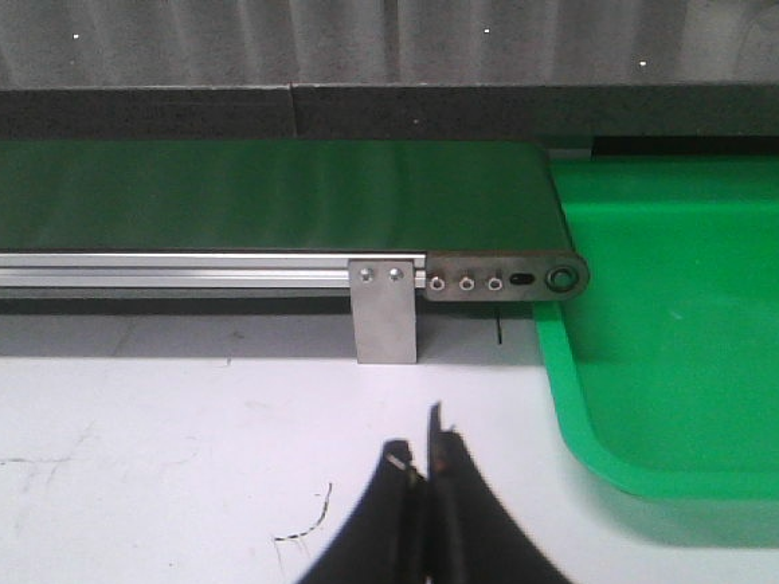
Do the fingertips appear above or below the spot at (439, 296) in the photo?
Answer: In the photo, the fingertips are below the spot at (439, 296).
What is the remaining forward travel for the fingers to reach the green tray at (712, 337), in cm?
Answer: Looks like 25.2 cm.
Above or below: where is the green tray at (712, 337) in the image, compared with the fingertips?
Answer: In the image, the green tray at (712, 337) is above the fingertips.
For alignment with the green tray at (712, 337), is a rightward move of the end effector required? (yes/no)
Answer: Yes.
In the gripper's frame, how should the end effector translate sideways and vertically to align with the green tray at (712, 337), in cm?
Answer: Move the gripper 16.6 cm to the right and 7.8 cm down.
